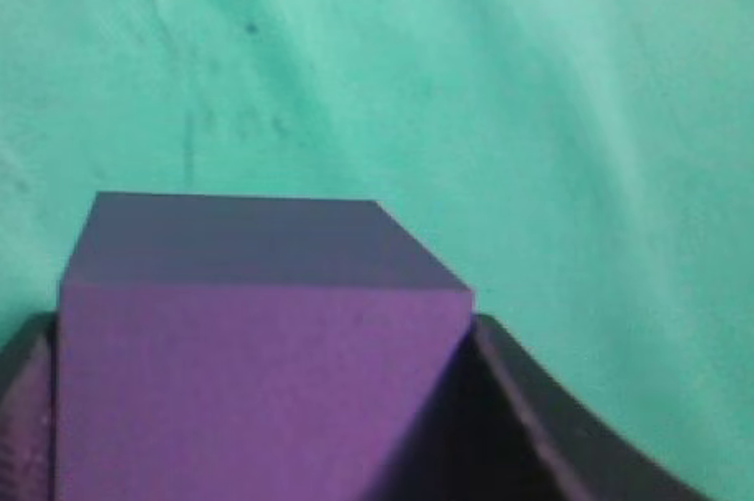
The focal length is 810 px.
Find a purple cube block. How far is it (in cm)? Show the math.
Location: (259, 346)
Edges: (57, 380), (450, 393)
Span in pixels = √((450 - 57)² + (393 - 380)²) = 393 px
Real span ≈ 5.2 cm
Distance from the camera = focal length · real span / span in pixels = 810 · 5.2 / 393 = 10.7 cm
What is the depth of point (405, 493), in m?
0.11
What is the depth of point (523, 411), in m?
0.09
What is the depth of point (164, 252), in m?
0.12
